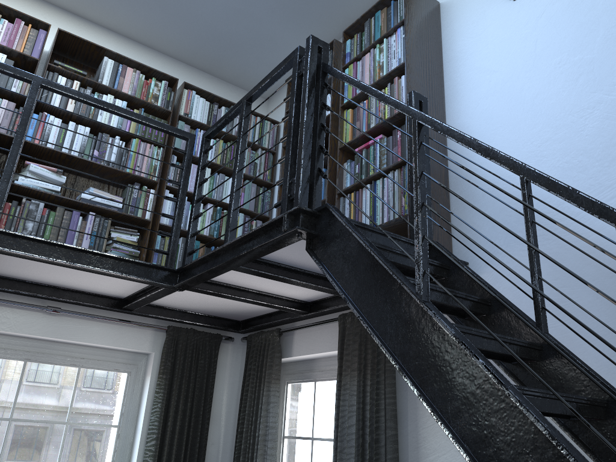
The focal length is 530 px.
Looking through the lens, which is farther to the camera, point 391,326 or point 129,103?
point 129,103

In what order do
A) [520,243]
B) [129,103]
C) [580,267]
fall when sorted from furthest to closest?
[129,103], [520,243], [580,267]

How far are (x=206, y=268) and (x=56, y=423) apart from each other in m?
1.59

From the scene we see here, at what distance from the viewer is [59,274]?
118 inches

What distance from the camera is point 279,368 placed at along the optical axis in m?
3.38

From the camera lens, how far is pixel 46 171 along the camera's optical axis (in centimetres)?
326

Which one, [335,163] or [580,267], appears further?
[335,163]

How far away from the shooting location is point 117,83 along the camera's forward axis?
3712 millimetres

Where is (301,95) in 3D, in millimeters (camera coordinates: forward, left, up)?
(2304, 27, 494)

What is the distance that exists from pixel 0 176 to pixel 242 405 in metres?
2.04

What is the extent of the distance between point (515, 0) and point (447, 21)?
1.49 feet

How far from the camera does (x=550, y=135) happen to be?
2276 millimetres

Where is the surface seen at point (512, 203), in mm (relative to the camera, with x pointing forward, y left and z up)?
(2337, -898, 29)

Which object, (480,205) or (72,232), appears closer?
(480,205)

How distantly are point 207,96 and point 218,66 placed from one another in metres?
0.41

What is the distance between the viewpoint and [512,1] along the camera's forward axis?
2675 millimetres

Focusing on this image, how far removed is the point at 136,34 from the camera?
13.5ft

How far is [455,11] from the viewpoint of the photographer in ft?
9.90

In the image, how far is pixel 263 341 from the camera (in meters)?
3.54

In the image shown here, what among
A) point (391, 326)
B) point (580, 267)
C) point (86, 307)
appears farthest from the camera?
point (86, 307)

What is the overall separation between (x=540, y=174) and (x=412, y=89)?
158 centimetres

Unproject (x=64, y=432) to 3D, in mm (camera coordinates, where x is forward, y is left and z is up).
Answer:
(3251, 1488, -1358)

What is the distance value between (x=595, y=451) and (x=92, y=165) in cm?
310
